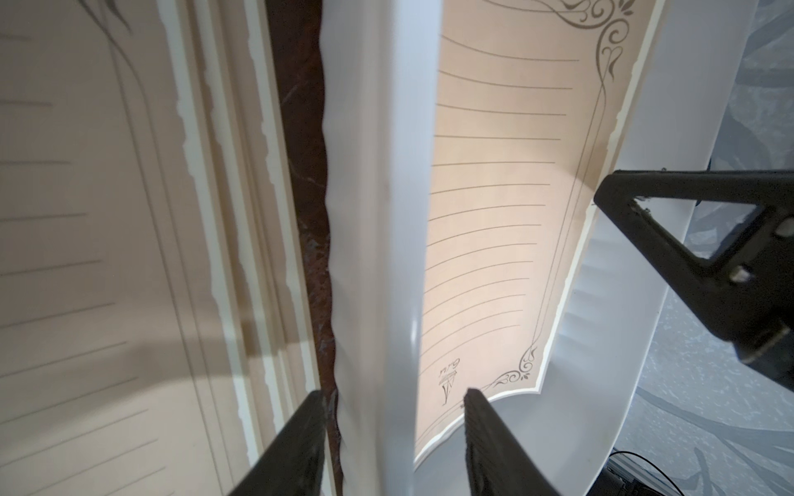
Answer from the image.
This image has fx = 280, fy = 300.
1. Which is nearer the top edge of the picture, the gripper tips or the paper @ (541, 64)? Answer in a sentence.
The paper @ (541, 64) is closer to the top edge than the gripper tips.
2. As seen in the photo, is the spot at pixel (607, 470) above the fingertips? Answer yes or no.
No.
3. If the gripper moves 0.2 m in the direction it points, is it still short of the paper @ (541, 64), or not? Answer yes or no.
No
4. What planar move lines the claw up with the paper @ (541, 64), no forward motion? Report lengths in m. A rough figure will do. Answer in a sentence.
Shift it 0.07 m to the right and 0.10 m up.
